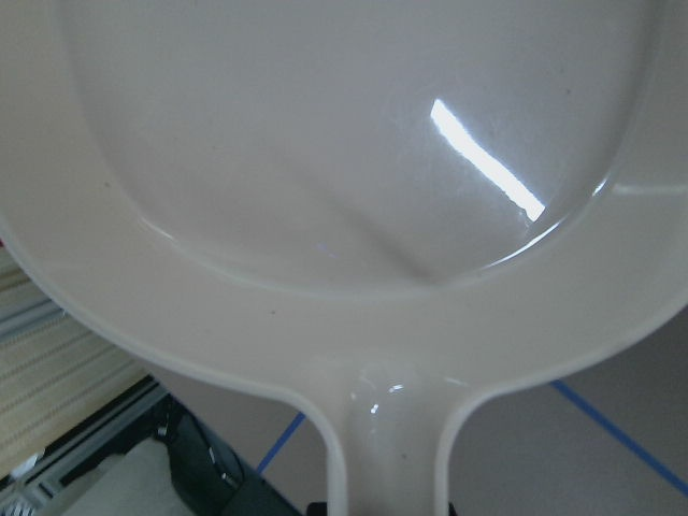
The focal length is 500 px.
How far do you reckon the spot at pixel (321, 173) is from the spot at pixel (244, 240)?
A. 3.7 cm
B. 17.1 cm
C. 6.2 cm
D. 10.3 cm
A
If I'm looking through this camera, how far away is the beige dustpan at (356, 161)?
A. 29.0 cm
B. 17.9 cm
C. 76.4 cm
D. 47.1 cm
B
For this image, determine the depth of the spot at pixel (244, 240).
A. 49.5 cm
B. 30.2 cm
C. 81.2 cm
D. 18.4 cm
D
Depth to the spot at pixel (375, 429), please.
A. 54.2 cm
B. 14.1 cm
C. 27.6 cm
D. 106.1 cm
B
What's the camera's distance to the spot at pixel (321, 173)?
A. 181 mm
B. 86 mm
A
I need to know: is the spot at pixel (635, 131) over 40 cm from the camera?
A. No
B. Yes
A
